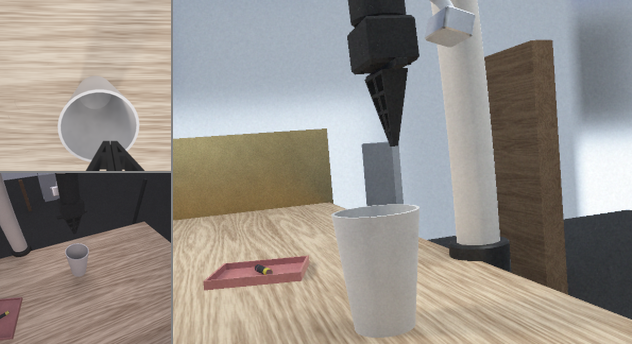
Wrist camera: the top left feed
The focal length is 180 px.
Query: Is pixel 28,169 nearer the camera than pixel 97,67, or is it the reverse?
Result: pixel 97,67
Query: How far off is the cup at 97,118 from whoever took this picture, in centimeters? Leave out the unit.
Result: 26.6
Query: Range to pixel 5,49, in centimeters? Leave out the unit.
Result: 27.4
